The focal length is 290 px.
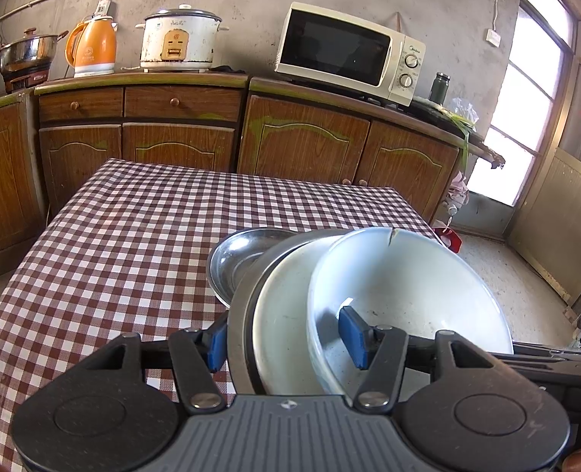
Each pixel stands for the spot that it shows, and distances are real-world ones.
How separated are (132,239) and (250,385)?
0.428 m

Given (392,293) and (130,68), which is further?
(130,68)

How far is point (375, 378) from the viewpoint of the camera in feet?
0.220

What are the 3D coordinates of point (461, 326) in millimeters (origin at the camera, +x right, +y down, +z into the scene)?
(104, 54, 144)

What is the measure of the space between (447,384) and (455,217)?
2093 mm

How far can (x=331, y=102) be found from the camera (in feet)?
2.449

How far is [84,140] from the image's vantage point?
0.704 m

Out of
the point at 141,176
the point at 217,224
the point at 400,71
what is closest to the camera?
the point at 217,224

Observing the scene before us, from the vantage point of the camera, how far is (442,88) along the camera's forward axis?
36.39 inches

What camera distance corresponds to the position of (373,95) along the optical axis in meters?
0.807

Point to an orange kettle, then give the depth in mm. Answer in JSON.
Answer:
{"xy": [92, 46], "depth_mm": 625}

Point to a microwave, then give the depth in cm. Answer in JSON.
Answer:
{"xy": [349, 52], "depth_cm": 72.8}

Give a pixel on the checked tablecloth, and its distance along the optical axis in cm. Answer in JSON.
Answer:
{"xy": [121, 239], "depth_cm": 42.6}

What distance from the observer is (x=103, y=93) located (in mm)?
642

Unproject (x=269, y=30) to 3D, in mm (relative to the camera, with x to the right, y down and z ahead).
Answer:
(-90, -879, 979)

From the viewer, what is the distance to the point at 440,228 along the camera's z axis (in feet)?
4.020

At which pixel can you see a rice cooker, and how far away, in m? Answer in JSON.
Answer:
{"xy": [180, 39], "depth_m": 0.679}

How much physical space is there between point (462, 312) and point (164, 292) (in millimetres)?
355

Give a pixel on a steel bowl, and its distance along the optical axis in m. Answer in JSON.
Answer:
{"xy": [239, 326], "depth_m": 0.110}

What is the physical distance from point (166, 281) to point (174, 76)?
607mm

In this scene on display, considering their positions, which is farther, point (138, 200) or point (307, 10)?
point (307, 10)

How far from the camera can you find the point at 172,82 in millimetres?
672

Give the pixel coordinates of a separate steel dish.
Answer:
[247,258]
